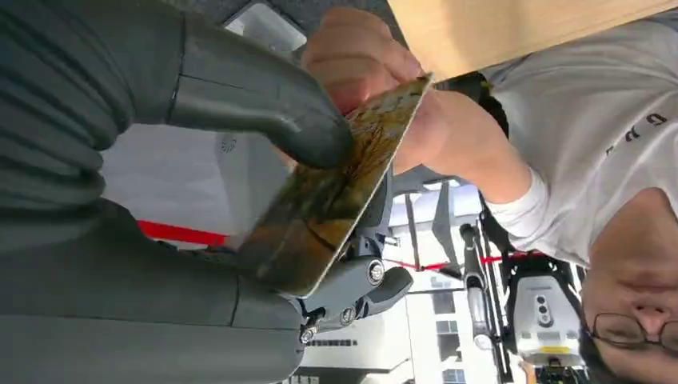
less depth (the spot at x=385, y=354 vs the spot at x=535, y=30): The spot at x=535, y=30.
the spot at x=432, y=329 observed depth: 5.51m.
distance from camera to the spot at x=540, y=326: 1.56m.
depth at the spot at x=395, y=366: 5.19m.
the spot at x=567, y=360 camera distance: 1.51m.
